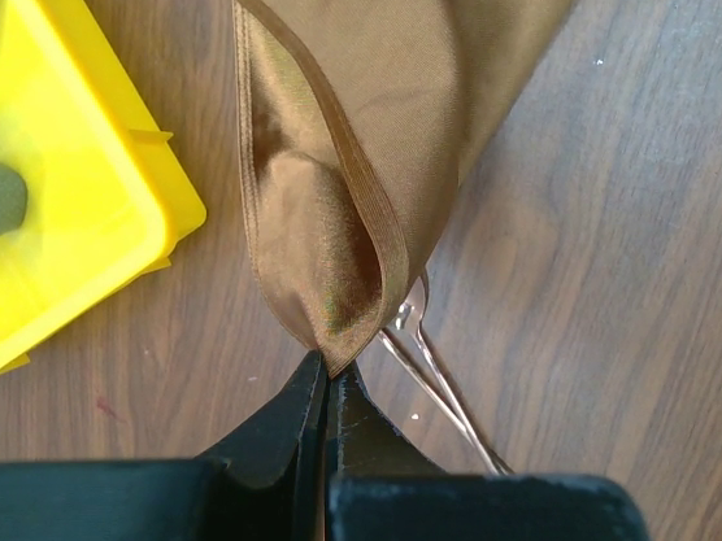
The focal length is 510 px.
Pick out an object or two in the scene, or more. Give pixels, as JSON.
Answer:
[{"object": "napkin", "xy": [352, 135]}]

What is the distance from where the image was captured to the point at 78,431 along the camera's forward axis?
370 millimetres

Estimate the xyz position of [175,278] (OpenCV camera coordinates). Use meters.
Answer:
(-0.116, 0.005, 0.318)

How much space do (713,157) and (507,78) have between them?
9.8 cm

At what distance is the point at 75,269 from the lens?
13.22 inches

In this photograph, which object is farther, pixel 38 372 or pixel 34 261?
pixel 38 372

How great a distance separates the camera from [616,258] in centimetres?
24.3

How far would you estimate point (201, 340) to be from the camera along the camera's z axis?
12.67 inches

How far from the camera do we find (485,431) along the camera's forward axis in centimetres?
28.0

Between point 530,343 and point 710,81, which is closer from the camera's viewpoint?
point 710,81

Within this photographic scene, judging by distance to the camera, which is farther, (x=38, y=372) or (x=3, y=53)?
(x=38, y=372)

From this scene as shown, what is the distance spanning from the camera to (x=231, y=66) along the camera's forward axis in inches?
11.01

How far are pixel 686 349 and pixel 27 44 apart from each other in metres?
0.410

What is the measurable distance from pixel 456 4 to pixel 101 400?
338 millimetres

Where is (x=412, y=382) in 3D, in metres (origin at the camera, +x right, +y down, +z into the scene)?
(0.029, 0.064, 0.287)

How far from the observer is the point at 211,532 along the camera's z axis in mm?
37

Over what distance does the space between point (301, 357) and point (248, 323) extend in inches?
1.54

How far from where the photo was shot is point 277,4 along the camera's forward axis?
0.255 meters
